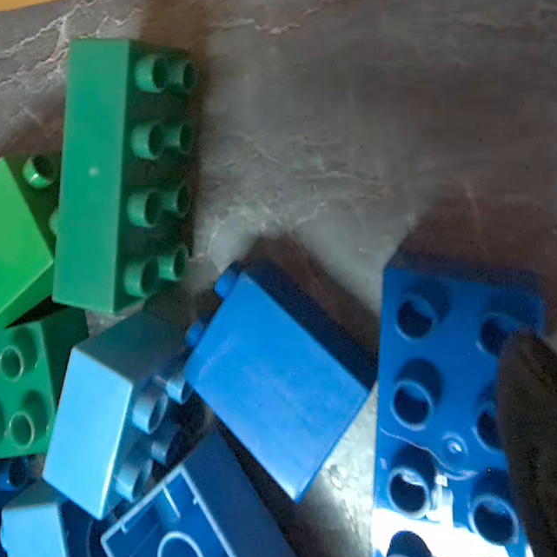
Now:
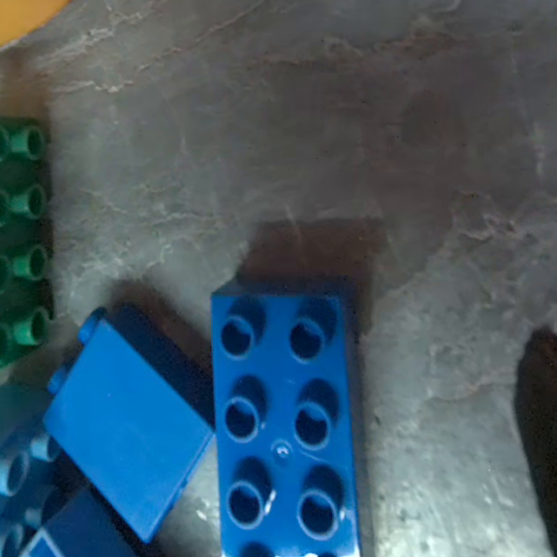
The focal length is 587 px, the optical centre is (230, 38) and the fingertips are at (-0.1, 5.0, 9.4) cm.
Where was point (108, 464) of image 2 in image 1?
[251, 418]
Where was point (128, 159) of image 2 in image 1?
[285, 107]
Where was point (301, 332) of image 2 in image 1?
[494, 327]
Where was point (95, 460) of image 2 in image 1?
[235, 412]
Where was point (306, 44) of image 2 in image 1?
[510, 7]
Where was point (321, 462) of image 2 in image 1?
[500, 467]
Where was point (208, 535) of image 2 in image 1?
[336, 502]
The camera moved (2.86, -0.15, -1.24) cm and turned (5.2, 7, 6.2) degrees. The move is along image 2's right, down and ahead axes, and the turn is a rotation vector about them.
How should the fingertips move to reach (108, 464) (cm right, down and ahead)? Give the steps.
Same point in image 1: (251, 418)
Lens distortion: small
With the camera's turn undone = (251, 418) rotated by (-5.2, -7, -6.2) degrees = (225, 497)
Shift in x = 225 - 108 = 117 px
Pixels from centre = 225 - 230 = -5 px
Depth = (focal length * move right - pixels from centre * move ahead) / shift = (587 * 2.86 - (-5) * (-1.24)) / 117 = (1678.82 - 6.2) / 117 = 1672.62 / 117 = 14.3 cm
Right of the camera: about -3.0 cm
Down from the camera: about 9.8 cm
From the fingertips = (right, down, depth) - fingertips = (-3.0, 9.8, 14.3) - (-0.1, 5.0, 9.4) = (-2.9, 4.8, 4.9) cm
Would closing now pinch that exact spot? no
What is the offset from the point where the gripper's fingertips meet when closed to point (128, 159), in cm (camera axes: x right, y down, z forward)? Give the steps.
Same point in image 1: (285, 107)
Lens distortion: small
With the camera's turn undone = (285, 107) rotated by (-5.2, -7, -6.2) degrees = (224, 159)
Shift in x = 224 - 128 = 96 px
Pixels from centre = 224 - 230 = -6 px
Depth = (focal length * move right - pixels from centre * move ahead) / shift = (587 * 2.86 - (-6) * (-1.24)) / 96 = (1678.82 - 7.44) / 96 = 1671.38 / 96 = 17.4 cm
Right of the camera: about -3.0 cm
Down from the camera: about 3.4 cm
From the fingertips = (right, down, depth) - fingertips = (-3.0, 3.4, 17.4) - (-0.1, 5.0, 9.4) = (-2.9, -1.6, 8.0) cm
Would closing now pinch that exact spot? no
